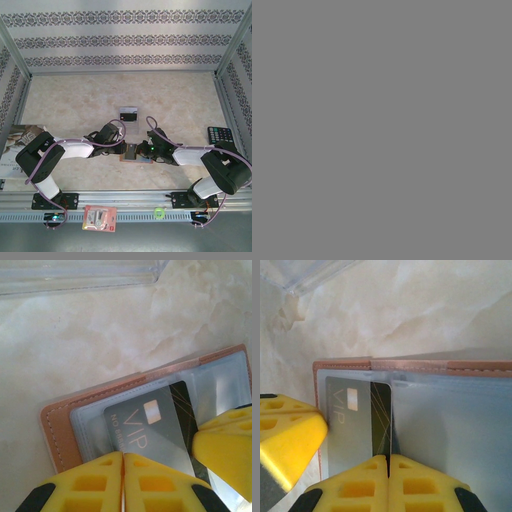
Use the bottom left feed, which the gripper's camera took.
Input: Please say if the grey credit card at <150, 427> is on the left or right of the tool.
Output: right
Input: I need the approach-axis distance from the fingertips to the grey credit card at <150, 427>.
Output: 1.8 cm
